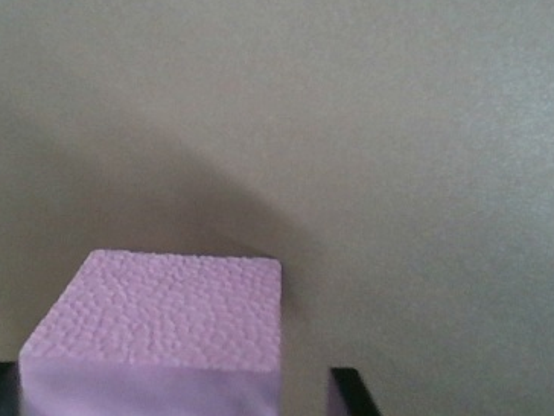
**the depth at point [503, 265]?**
~18.5 cm

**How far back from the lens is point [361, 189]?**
~17.8 cm

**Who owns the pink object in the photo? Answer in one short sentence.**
I can't tell from the photo who owns it.

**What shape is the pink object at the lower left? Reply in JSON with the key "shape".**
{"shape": "block with flat faces, like a cube"}

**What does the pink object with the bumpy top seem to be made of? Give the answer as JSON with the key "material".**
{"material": "foam"}

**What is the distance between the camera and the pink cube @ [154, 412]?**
~13.3 cm

